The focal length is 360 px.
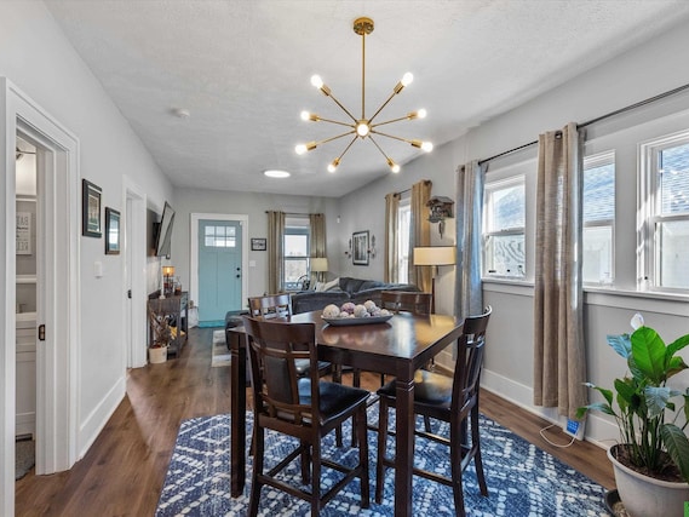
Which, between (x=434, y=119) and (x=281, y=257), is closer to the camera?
(x=434, y=119)

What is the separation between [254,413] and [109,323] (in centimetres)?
197

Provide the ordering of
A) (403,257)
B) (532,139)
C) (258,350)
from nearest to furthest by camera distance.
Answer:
(258,350), (532,139), (403,257)

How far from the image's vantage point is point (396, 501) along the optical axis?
144cm

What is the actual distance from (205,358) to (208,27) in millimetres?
3776

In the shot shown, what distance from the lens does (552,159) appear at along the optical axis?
2.64m

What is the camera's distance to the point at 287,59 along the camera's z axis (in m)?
2.41

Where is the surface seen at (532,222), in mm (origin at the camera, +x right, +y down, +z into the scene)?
(1629, -314, 3064)

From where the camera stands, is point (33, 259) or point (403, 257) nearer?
point (33, 259)

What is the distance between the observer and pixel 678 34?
1.99 m

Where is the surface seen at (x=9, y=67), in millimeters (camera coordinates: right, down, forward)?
(-1480, -846, 1634)

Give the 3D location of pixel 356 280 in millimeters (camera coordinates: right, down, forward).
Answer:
(209, 362, 5961)

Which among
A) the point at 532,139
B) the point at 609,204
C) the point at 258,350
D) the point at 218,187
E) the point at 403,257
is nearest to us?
the point at 258,350

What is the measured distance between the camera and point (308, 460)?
2015mm

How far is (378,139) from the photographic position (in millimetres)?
4084

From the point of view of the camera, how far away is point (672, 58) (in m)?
2.02

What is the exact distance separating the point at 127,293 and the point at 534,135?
4.35 metres

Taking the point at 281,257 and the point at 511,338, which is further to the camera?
the point at 281,257

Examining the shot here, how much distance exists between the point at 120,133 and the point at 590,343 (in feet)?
13.9

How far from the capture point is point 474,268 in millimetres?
3504

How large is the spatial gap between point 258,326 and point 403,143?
3.27 m

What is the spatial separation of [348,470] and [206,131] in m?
3.48

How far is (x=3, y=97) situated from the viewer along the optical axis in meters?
1.56
